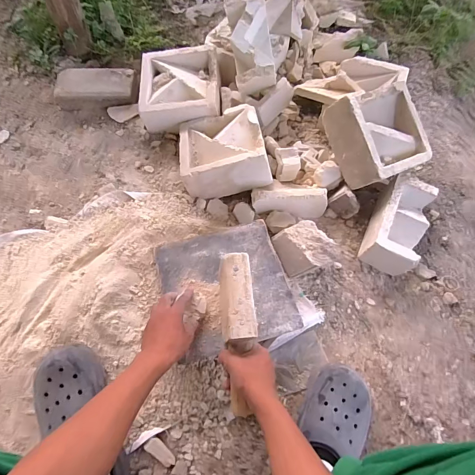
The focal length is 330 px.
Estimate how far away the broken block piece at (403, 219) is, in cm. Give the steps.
Endpoints: (417, 178), (383, 272)
True size ≈ 23.0 cm
Size in pixels = sqrt((417 - 383)^2 + (272 - 178)^2) = 100 px
Distance from the camera = focal length * true size / size in pixels = 330 * 23.0 / 100 = 75.9 cm
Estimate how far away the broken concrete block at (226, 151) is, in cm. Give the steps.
Endpoints: (179, 166), (264, 143)
True size ≈ 21.8 cm
Size in pixels = sqrt((264 - 179)^2 + (166 - 143)^2) = 88 px
Distance from the camera = focal length * true size / size in pixels = 330 * 21.8 / 88 = 81.8 cm
